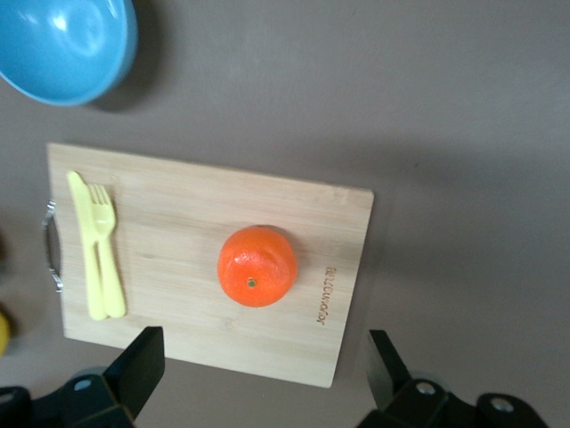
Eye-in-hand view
Depth estimate for the small round bright orange fruit @ (256, 262), please.
0.307 m
Along the gripper's pointing direction, how far is the fingertip plane from the cutting board @ (179, 209)?
0.195 m
how far to strafe and how far to raise or lower to aim at the cutting board @ (179, 209)
0.101 m to the left, 0.054 m up
how much do we translate the arm in the plane normal to the approach direction to target the small round bright orange fruit @ (256, 262)
0.018 m to the left, 0.010 m up
